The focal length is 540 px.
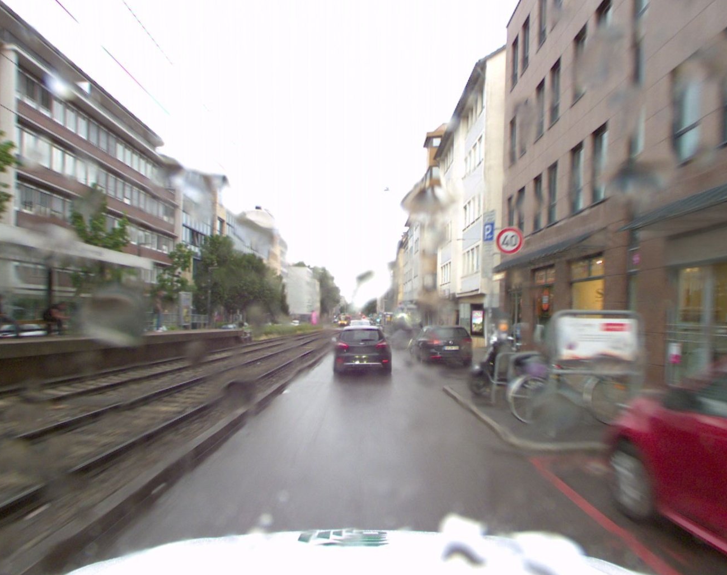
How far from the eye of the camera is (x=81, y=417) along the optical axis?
8.11 metres

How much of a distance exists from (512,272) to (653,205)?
11.6 meters

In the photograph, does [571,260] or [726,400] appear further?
[571,260]

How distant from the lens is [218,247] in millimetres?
61006

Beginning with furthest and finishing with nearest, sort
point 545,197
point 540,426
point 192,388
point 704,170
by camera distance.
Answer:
point 545,197
point 192,388
point 704,170
point 540,426

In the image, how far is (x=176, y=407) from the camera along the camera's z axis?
9.95 metres

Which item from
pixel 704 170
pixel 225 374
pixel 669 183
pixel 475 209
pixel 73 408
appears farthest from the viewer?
pixel 475 209

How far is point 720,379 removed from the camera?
354 centimetres

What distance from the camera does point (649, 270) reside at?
1209 centimetres

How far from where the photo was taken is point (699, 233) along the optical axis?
34.4 feet

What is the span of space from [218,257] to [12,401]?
50.7 metres

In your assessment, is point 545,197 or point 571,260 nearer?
point 571,260

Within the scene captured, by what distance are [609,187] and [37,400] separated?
1425 centimetres

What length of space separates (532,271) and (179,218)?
149 ft

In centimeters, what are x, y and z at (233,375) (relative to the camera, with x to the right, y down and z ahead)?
(-396, 266, 1604)

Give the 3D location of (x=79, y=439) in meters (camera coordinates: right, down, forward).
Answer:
(-4.01, 2.11, 7.30)

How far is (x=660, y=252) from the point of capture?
11.7 metres

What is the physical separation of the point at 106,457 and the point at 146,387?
7.20 m

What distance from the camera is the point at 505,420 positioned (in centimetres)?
789

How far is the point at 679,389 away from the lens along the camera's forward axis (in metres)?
3.75

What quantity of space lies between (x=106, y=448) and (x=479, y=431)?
16.5 ft

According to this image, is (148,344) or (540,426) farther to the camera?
(148,344)

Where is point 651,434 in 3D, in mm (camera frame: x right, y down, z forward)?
(2062, 1056, 3961)
